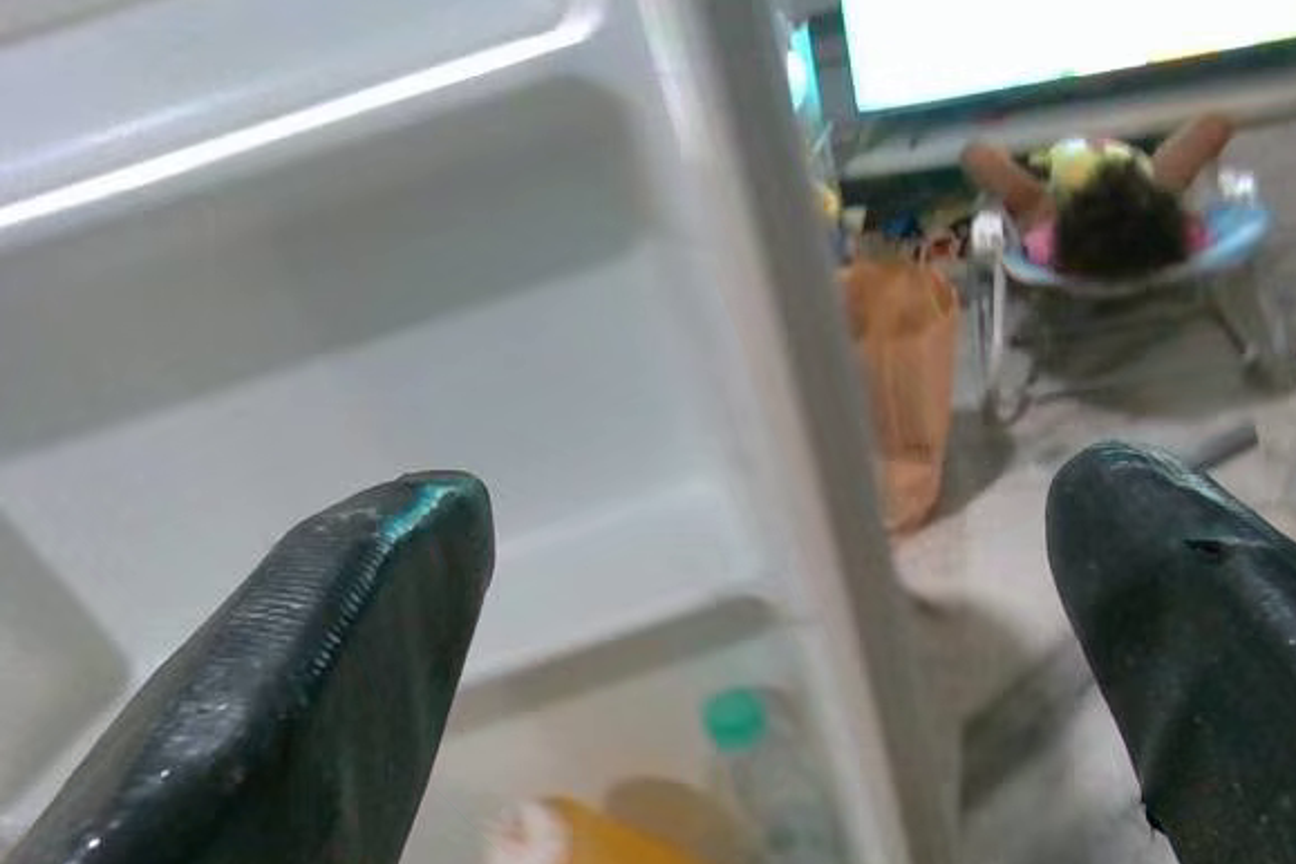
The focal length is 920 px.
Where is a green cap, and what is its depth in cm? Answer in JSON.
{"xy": [733, 717], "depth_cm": 44.6}
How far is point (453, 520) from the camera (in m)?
0.09
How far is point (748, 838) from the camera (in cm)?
49.7
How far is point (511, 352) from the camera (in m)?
0.36
